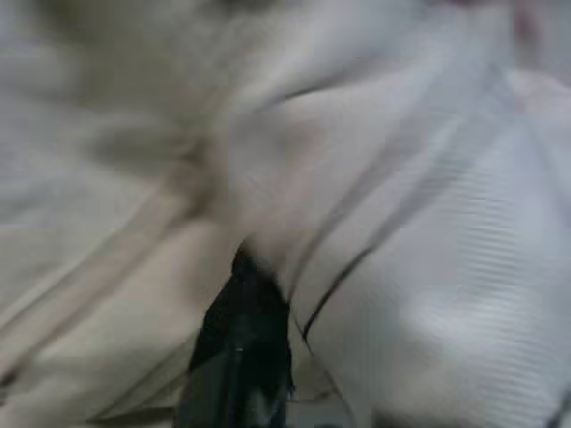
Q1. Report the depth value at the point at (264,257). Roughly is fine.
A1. 0.07 meters

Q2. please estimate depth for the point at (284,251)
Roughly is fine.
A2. 0.07 meters

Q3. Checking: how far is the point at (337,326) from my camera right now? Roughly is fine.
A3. 0.07 meters

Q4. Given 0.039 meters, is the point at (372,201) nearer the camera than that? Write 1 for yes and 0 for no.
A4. 0

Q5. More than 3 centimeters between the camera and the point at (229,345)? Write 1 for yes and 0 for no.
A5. 1

